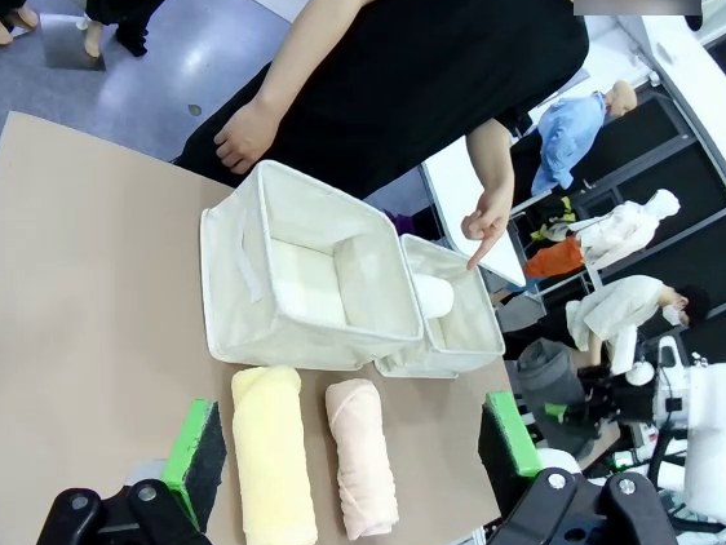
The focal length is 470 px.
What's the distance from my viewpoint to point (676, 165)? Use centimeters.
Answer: 398.0 cm.
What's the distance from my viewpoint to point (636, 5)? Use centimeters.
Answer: 51.1 cm.
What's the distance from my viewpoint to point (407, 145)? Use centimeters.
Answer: 76.8 cm.
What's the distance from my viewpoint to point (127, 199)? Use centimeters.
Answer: 53.0 cm.
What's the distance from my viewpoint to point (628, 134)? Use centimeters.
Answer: 438.7 cm.
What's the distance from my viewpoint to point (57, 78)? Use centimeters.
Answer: 140.3 cm.
